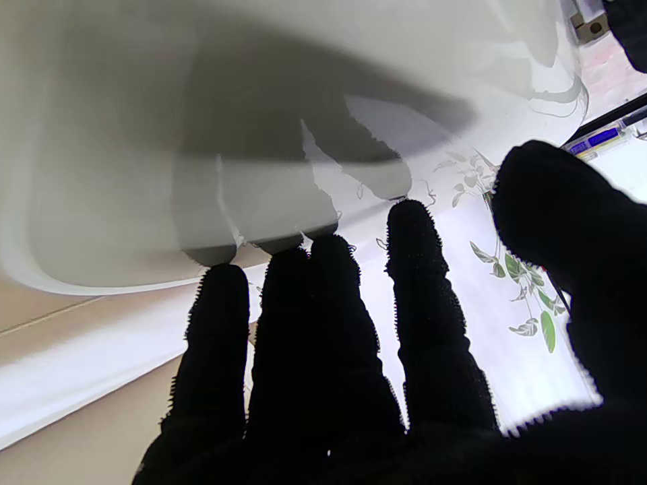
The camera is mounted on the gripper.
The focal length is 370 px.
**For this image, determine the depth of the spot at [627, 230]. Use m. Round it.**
0.06

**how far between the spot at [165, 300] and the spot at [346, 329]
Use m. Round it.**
0.35

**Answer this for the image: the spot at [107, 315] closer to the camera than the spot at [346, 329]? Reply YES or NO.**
NO.

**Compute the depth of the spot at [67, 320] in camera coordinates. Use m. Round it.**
0.34

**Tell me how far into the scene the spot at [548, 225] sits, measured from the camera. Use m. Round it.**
0.07

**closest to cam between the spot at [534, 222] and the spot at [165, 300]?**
spot at [534, 222]

